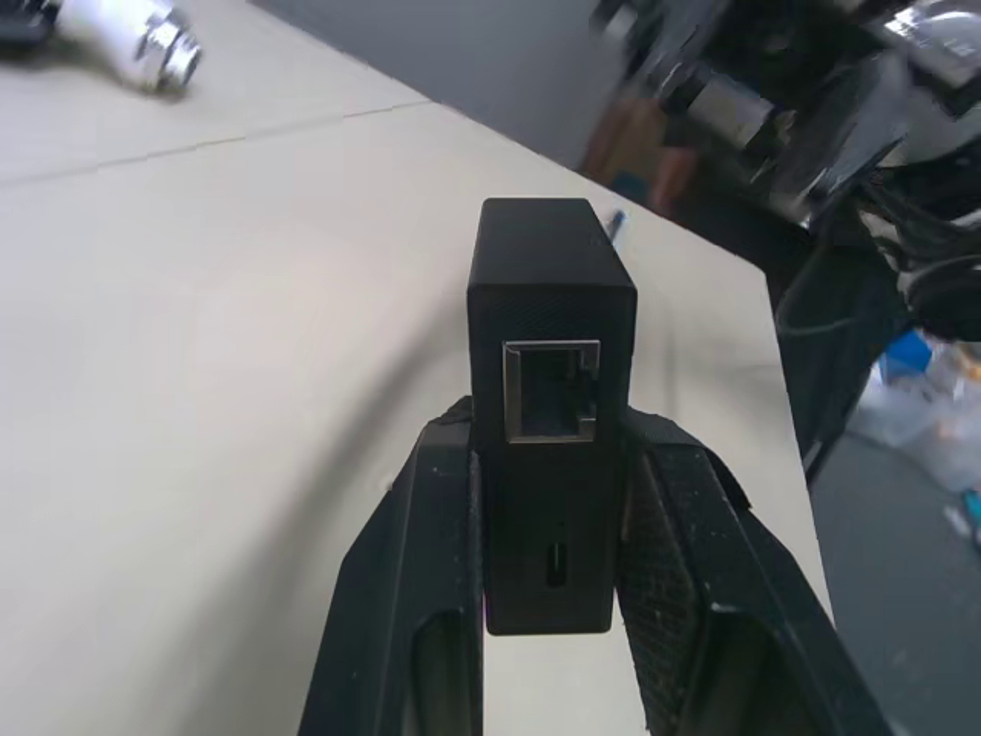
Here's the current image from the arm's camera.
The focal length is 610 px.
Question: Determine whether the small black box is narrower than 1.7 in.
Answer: Yes

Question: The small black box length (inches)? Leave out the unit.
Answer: 3

